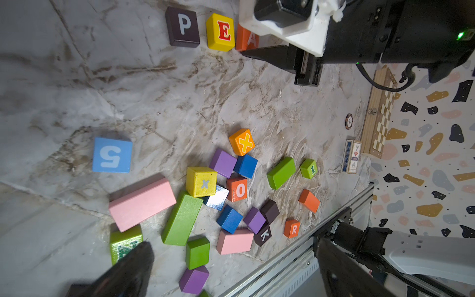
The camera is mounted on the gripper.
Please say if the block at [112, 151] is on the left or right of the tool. Left
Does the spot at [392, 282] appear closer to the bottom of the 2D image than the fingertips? Yes
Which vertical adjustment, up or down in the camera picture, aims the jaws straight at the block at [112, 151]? Up
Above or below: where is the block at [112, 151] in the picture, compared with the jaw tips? Above
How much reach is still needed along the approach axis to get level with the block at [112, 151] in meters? Around 0.081 m
